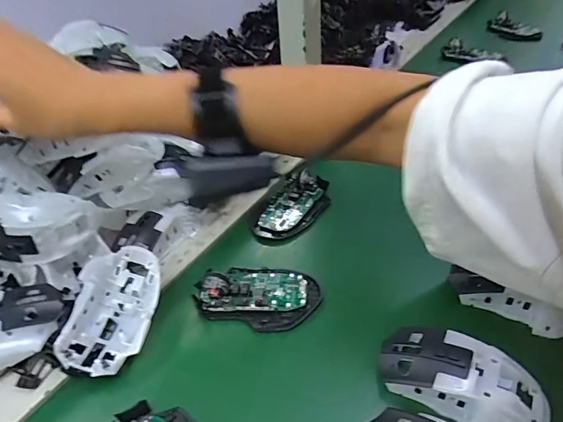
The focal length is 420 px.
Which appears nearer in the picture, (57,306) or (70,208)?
(57,306)

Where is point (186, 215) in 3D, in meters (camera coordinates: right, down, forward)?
(-0.106, 0.006, 0.466)

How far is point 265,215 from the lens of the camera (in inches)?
18.85

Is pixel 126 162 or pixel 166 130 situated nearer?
pixel 166 130

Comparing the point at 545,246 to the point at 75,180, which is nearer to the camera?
the point at 545,246

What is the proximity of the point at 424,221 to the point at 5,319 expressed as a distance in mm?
345

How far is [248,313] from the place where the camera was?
0.370 metres

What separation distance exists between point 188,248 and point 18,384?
19.5 centimetres

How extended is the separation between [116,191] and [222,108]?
0.613 ft

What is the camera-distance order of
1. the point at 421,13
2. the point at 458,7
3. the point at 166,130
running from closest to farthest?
1. the point at 166,130
2. the point at 421,13
3. the point at 458,7

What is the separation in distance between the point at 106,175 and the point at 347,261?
0.298m

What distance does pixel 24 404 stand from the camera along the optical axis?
319mm

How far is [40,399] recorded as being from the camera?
322 millimetres

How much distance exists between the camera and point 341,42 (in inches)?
35.15

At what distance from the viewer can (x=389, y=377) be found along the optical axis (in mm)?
296

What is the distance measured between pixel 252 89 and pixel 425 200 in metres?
0.155

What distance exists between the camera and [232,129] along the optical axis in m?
0.328

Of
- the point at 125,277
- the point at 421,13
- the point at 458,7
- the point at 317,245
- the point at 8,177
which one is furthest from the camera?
the point at 458,7

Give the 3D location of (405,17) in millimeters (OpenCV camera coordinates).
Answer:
(311, -481, 1093)

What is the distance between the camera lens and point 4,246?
38.3cm

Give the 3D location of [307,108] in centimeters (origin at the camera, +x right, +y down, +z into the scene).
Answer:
(2.0, -7.8, 33.0)

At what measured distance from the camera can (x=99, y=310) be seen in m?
0.370

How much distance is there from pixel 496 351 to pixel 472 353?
2.2 centimetres
